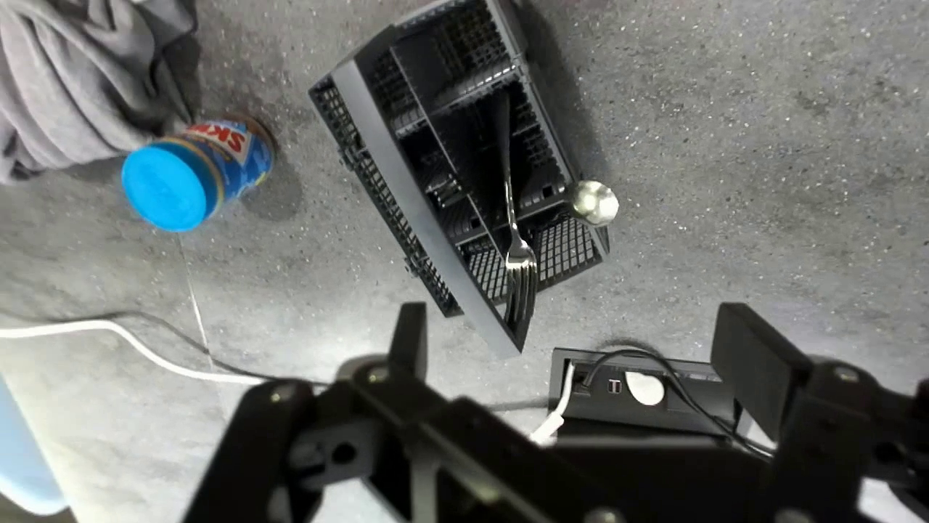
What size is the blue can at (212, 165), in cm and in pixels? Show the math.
Physical size ≈ 14.0 cm
Opposite edges: (132, 205), (270, 138)
Size in pixels = √((270 − 132)² + (205 − 138)²) = 153 px
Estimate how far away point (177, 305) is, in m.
0.67
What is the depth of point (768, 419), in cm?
13.2
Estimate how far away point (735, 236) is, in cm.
50.5
